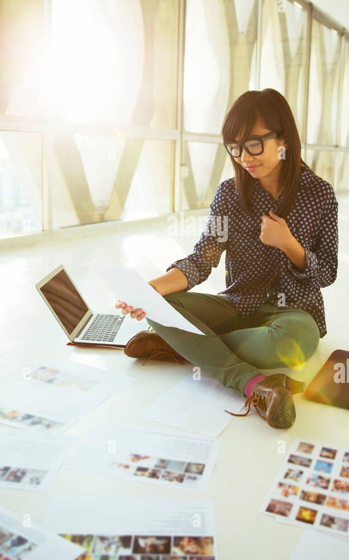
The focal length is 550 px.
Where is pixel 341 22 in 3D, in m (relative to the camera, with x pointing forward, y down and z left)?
(9.01, -4.33, -2.81)

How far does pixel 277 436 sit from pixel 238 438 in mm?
116

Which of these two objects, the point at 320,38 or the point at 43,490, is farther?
the point at 320,38

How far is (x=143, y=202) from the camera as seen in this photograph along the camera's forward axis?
6.50 m

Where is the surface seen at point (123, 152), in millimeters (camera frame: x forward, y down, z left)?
(5972, -1387, 552)

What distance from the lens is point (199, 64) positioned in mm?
6918

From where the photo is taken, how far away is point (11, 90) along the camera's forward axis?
14.5ft

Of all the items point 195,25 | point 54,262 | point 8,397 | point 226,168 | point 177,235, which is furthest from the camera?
point 226,168

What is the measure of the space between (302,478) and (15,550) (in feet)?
2.23

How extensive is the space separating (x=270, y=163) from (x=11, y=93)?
3.19 meters

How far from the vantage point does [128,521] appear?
122cm

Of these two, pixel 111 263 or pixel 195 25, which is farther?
pixel 195 25

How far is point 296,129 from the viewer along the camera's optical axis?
199cm

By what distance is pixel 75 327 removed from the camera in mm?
2447

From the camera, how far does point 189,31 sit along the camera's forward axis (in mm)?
6689

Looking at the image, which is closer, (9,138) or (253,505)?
(253,505)

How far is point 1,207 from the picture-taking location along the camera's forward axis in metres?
4.66

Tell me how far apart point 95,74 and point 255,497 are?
4.88 m

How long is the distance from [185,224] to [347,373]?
14.4 ft

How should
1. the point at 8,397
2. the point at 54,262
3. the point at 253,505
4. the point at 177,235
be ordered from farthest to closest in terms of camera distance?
the point at 177,235 → the point at 54,262 → the point at 8,397 → the point at 253,505

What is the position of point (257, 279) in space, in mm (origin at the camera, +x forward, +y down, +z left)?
(2170, -4, -326)

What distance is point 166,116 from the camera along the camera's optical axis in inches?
245

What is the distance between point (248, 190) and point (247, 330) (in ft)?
1.77
